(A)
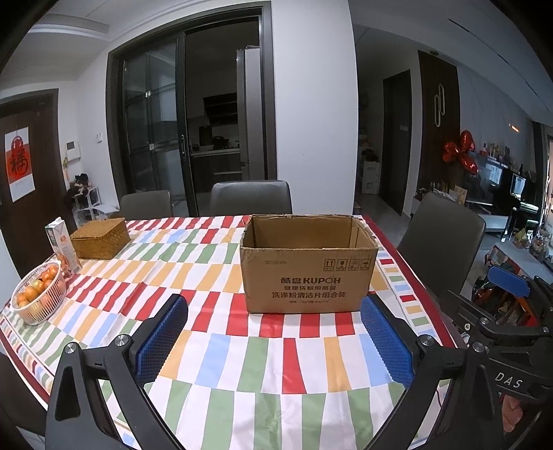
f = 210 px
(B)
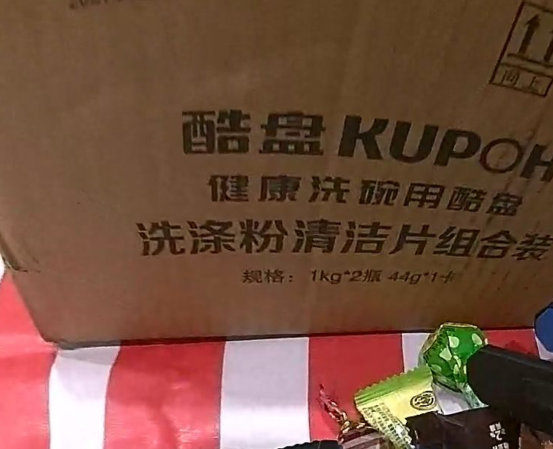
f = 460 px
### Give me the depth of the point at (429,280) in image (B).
~0.151 metres

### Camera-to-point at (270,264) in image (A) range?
~0.345 metres

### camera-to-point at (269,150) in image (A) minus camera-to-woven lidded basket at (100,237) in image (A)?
~0.907 metres

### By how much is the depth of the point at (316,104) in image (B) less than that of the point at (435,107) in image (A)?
1.498 metres

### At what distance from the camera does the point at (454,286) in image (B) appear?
~0.154 metres

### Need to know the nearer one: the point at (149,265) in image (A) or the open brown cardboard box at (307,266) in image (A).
the open brown cardboard box at (307,266) in image (A)

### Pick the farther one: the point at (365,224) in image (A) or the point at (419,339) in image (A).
the point at (365,224) in image (A)

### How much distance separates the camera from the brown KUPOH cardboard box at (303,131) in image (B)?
~0.110 metres

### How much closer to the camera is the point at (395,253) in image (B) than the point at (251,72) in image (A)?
1.168 metres

